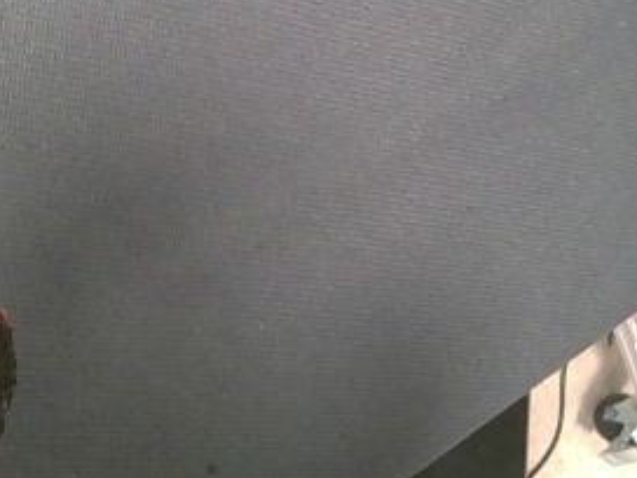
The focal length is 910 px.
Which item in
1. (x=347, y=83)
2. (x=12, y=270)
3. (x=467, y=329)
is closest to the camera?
(x=12, y=270)

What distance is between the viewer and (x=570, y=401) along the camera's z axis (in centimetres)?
116.9

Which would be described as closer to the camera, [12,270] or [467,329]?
[12,270]

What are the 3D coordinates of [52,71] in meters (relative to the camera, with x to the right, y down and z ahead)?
(-0.044, -0.028, 0.147)

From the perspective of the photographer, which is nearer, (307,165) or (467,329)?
(307,165)

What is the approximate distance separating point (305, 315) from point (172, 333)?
0.026 metres

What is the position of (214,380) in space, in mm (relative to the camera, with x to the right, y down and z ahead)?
(-19, 25, 169)

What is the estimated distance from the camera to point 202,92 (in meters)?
0.159

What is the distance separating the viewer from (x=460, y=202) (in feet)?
0.608

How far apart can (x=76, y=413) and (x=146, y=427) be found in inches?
0.52

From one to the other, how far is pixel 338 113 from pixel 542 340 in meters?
0.070

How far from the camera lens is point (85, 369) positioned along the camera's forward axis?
0.158 meters

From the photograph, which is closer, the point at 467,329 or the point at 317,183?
the point at 317,183

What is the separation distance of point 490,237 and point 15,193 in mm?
95

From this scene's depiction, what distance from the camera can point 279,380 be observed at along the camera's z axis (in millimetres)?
175

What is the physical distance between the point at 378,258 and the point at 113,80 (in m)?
0.062

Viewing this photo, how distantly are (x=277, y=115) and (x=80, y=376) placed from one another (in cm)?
5.7

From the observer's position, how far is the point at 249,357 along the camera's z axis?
171 millimetres

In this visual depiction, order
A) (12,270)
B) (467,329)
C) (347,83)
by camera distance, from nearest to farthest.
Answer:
(12,270), (347,83), (467,329)

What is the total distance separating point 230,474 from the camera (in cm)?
17.4

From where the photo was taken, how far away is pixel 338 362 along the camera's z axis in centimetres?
17.9

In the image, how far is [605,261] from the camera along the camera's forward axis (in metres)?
0.204

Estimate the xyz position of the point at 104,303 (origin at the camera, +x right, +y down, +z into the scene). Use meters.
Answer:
(-0.037, 0.011, 0.158)
